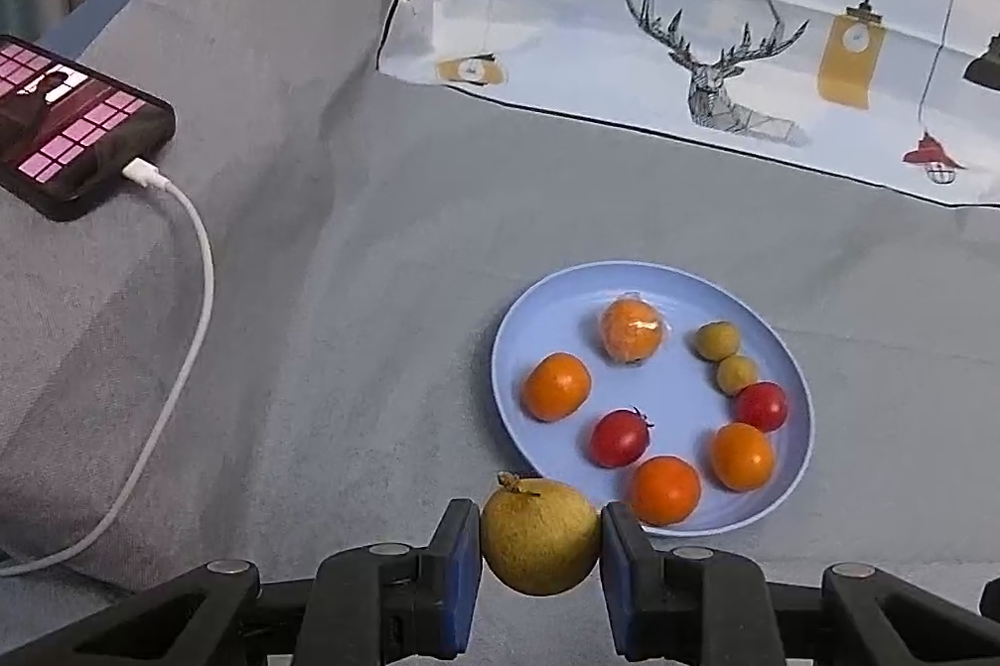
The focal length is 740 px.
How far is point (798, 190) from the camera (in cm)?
61.2
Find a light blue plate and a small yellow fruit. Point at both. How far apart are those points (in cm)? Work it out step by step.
Light blue plate: pixel (672, 390), depth: about 44.6 cm
Small yellow fruit: pixel (540, 525), depth: about 13.2 cm
Difference across the image: about 7.8 cm
Depth difference = 44.6 - 13.2 = 31.4 cm
Total distance = sqrt(difference across the image^2 + depth difference^2) = sqrt(7.8^2 + 31.4^2) = 32.4 cm
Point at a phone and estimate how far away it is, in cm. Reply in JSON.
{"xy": [49, 126], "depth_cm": 26.5}
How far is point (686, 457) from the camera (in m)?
0.414
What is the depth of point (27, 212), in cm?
24.9
